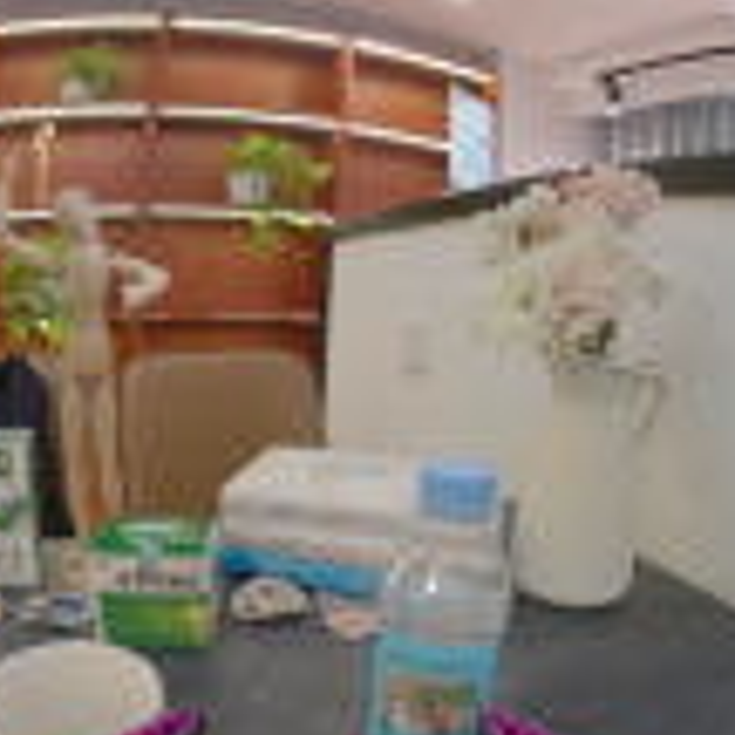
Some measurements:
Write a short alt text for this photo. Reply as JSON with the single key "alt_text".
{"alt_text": "A dark tabletop with assorted objects, with wooden shelves and potted plants in the background"}
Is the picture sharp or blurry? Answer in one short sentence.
The picture is blurry and lacks fine detail.
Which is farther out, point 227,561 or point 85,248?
point 227,561
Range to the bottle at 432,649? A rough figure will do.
It's roughly 217 millimeters from the lens.
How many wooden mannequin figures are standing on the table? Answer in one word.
One
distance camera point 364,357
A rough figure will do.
Depth: 1249 millimeters.
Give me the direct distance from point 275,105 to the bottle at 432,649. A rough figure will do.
About 2648 millimeters.
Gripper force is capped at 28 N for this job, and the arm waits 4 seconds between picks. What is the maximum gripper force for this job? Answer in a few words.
28 N
